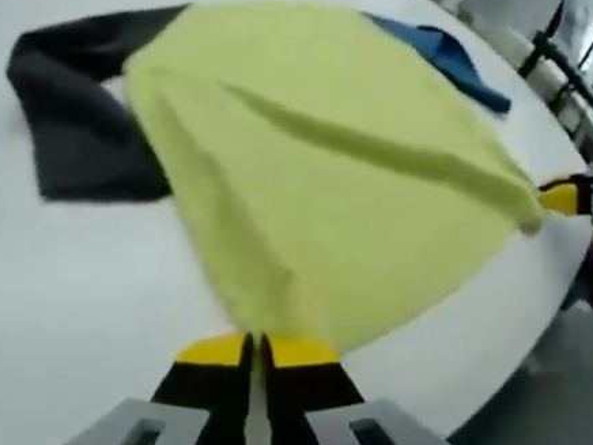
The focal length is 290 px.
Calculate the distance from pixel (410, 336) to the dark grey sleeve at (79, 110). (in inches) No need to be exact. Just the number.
9
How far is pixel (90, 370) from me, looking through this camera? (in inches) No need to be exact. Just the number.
4
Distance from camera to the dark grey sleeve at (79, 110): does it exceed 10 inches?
no
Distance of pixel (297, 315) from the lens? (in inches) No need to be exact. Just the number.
5
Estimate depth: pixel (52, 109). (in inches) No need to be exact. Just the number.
5
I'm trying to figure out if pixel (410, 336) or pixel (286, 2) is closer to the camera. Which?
pixel (410, 336)
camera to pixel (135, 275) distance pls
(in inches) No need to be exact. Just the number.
5
